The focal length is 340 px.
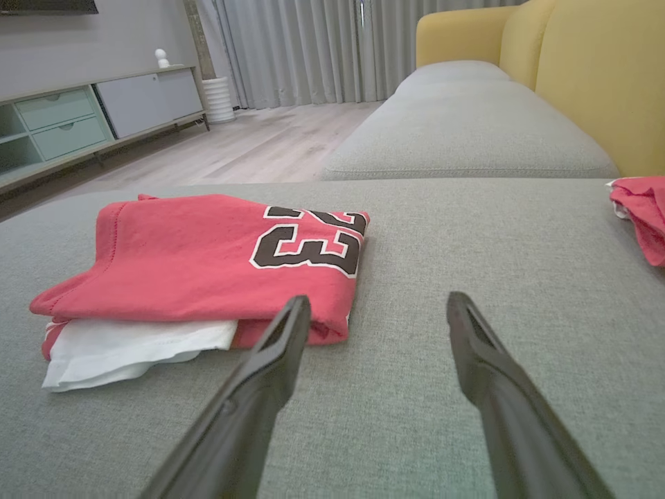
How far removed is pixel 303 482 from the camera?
0.484ft

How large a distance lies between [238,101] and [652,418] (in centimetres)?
426.6

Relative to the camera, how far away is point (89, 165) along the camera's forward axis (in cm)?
242.6

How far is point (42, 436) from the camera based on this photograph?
0.193 m

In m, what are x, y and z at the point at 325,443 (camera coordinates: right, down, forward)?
(-0.004, 0.093, 0.158)

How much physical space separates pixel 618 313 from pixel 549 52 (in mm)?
1305

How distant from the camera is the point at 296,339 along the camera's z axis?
0.090 metres

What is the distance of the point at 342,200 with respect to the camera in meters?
0.379

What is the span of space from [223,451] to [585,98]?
1002 millimetres

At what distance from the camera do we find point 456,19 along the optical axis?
2.264 metres

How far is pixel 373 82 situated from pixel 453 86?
8.216 ft

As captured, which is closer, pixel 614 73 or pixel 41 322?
pixel 41 322

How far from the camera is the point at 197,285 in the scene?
228mm

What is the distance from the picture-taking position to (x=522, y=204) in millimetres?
323

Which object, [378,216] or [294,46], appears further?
[294,46]

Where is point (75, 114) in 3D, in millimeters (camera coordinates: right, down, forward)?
(-1364, -718, 2003)

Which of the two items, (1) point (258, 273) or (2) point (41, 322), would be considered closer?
(1) point (258, 273)

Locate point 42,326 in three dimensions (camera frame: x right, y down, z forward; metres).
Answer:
(-0.215, 0.058, 0.270)

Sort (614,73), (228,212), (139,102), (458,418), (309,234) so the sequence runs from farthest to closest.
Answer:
(139,102), (614,73), (228,212), (309,234), (458,418)

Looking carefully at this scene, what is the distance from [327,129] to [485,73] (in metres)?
1.224

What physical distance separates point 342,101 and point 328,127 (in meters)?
1.118

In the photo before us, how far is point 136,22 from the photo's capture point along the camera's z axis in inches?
106.56

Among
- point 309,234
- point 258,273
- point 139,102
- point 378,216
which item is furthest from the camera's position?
point 139,102
